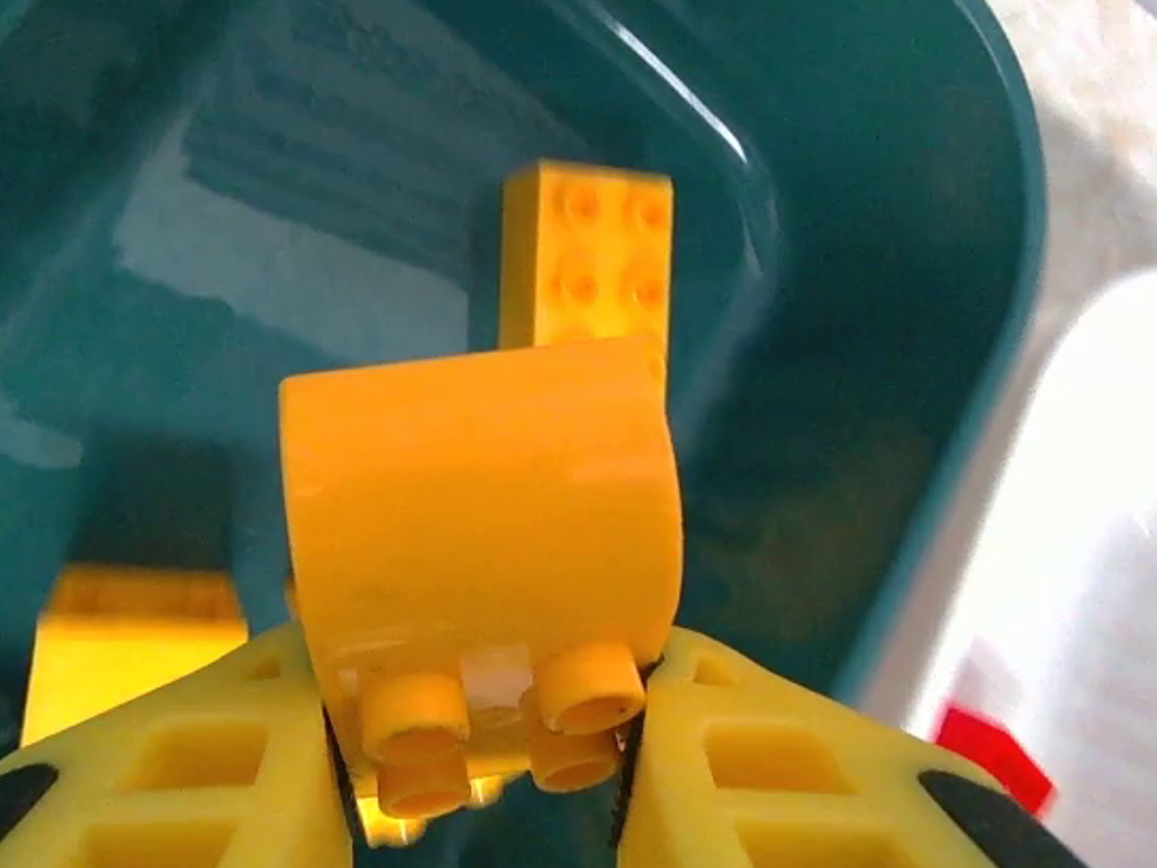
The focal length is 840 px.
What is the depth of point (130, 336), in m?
0.16
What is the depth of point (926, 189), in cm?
17.1
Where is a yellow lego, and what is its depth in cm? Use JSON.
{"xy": [584, 230], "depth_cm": 17.1}
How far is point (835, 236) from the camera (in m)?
0.19
